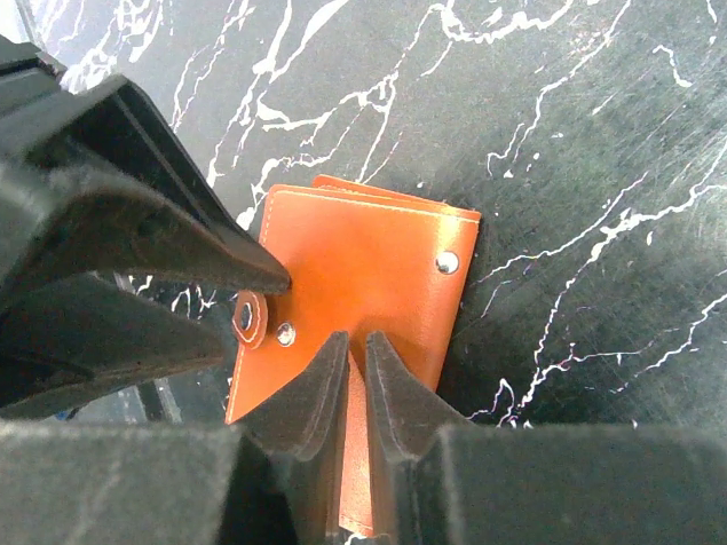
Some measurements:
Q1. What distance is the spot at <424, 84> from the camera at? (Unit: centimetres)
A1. ~16.3 cm

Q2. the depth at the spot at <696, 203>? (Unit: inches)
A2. ~4.6 in

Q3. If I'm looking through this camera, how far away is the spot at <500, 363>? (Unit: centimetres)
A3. ~14.4 cm

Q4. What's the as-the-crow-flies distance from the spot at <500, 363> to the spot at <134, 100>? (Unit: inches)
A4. ~5.0 in

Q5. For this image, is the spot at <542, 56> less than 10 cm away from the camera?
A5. no

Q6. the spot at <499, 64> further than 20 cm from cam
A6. no

